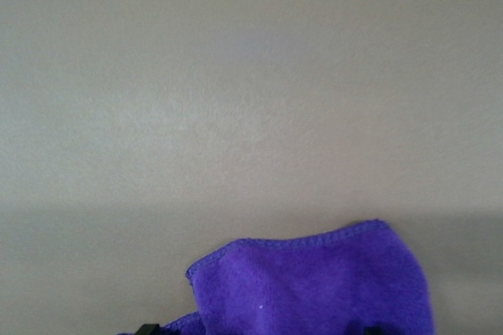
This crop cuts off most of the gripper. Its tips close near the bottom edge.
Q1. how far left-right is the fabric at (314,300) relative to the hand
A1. 22 mm right, roughly.

